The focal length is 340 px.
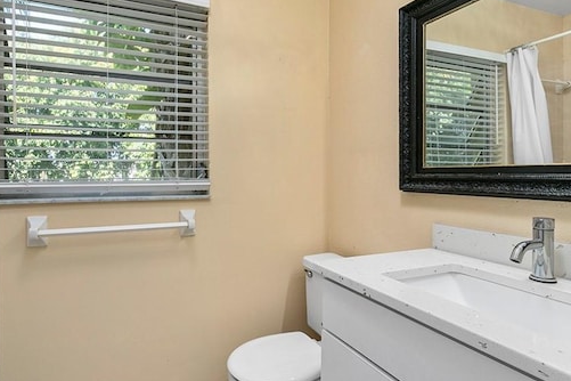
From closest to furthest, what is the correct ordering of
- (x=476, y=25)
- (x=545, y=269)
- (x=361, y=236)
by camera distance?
1. (x=545, y=269)
2. (x=476, y=25)
3. (x=361, y=236)

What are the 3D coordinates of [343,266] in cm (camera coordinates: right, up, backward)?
(17, -22, -104)

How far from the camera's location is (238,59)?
5.42ft

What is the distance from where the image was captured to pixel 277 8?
1.75 metres

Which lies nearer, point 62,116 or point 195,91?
point 62,116

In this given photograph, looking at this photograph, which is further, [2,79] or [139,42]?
[139,42]

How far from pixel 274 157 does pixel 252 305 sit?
2.45ft

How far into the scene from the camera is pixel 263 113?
5.63 feet

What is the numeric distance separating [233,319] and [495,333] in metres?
1.27

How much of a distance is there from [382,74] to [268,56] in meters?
0.57

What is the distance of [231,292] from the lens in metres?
1.67

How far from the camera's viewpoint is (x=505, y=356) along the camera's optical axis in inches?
23.1

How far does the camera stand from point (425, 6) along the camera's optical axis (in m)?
1.32

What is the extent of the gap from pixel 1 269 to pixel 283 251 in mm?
1202

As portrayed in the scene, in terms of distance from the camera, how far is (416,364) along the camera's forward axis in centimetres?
76

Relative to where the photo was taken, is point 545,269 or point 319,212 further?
point 319,212

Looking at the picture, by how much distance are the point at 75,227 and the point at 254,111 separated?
37.5 inches

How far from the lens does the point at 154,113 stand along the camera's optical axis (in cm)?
149

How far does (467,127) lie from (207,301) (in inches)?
51.2

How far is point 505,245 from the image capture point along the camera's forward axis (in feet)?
3.59

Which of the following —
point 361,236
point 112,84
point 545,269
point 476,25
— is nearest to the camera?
point 545,269

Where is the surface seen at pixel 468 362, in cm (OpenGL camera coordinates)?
(34, -32, -66)

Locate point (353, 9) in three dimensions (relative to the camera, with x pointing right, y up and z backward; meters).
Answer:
(0.33, 0.88, -1.70)
